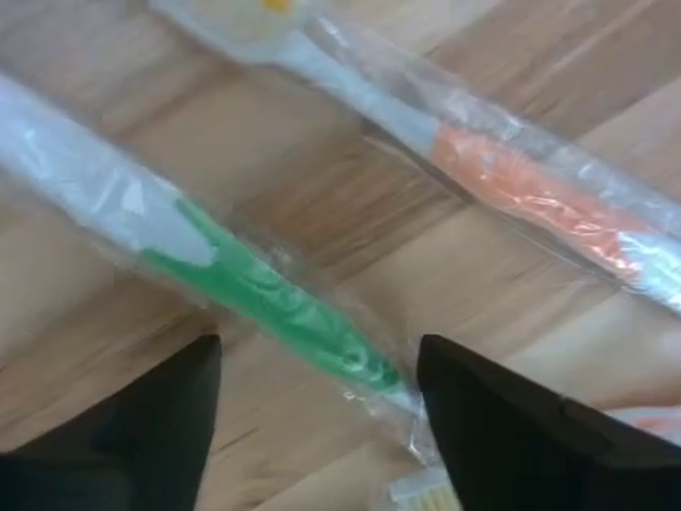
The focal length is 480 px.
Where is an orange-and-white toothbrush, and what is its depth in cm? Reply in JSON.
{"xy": [252, 28], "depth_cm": 8.3}
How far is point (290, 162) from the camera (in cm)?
9.2
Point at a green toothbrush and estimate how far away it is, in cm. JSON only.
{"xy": [117, 198], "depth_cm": 8.9}
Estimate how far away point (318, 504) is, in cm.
12.4
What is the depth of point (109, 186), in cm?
8.8
